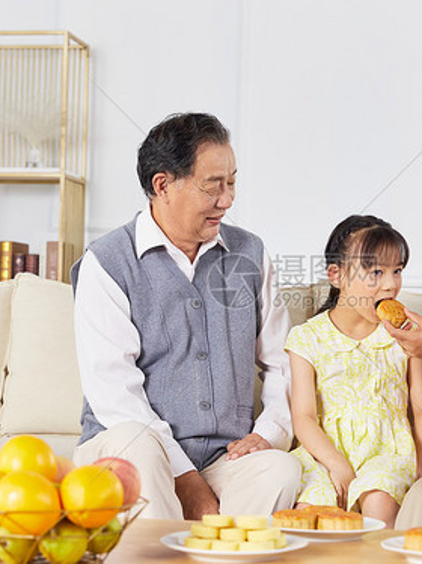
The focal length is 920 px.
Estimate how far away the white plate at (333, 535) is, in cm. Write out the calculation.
Opposite edges: (287, 534), (384, 523)
Real size ≈ 13.9 cm
Apparent size = sqrt((384 - 287)^2 + (534 - 523)^2) = 98 px
Depth = focal length * real size / apparent size = 920 * 13.9 / 98 = 130.5 cm
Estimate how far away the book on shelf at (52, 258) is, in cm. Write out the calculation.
Opposite edges: (52, 240), (51, 279)
Real size ≈ 17.6 cm
Apparent size = sqrt((52 - 51)^2 + (279 - 240)^2) = 39 px
Depth = focal length * real size / apparent size = 920 * 17.6 / 39 = 415.2 cm
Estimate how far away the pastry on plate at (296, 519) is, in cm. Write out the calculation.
Opposite edges: (272, 518), (316, 519)
Real size ≈ 6.4 cm
Apparent size = sqrt((316 - 272)^2 + (519 - 518)^2) = 44 px
Depth = focal length * real size / apparent size = 920 * 6.4 / 44 = 133.8 cm
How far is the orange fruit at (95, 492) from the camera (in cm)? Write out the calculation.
Opposite edges: (59, 494), (124, 494)
Real size ≈ 7.3 cm
Apparent size = 124 - 59 = 65 px
Depth = focal length * real size / apparent size = 920 * 7.3 / 65 = 103.3 cm
